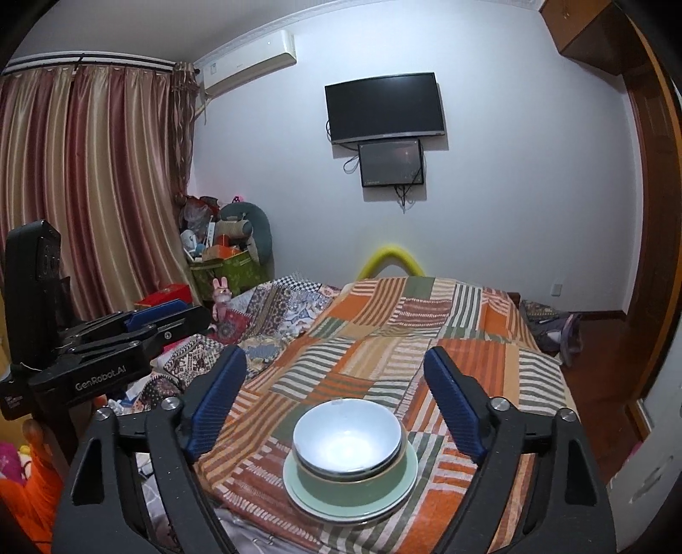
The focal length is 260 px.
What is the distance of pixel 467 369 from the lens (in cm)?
48.3

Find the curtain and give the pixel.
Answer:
(85, 191)

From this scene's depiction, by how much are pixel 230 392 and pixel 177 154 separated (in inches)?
93.85

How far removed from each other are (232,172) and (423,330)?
194.2 cm

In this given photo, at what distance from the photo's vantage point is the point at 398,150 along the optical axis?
1425 millimetres

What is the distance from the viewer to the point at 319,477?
251 mm

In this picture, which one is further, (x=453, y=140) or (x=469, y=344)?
(x=453, y=140)

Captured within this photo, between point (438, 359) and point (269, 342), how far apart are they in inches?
38.28

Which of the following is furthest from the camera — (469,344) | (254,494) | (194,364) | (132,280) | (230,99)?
(230,99)

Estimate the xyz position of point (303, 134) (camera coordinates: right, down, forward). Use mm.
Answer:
(-213, -1052, 1648)

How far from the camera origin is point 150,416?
0.066 m

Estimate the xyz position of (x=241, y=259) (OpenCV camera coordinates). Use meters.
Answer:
(-0.658, -0.168, 1.788)

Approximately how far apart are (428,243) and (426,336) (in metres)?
1.111

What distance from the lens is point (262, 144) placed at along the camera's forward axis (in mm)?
1767

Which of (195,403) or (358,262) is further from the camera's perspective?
(358,262)

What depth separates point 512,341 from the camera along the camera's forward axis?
1.712 feet

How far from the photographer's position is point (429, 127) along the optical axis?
131.1 cm

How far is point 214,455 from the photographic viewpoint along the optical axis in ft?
1.235
